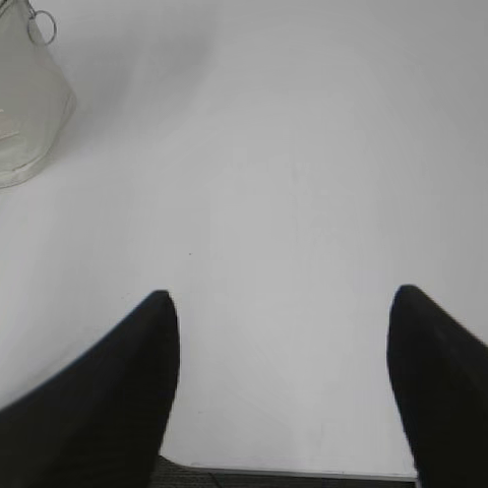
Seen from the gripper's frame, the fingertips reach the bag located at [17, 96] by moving 20.2 centimeters to the left, 0.3 centimeters up and 30.4 centimeters forward.
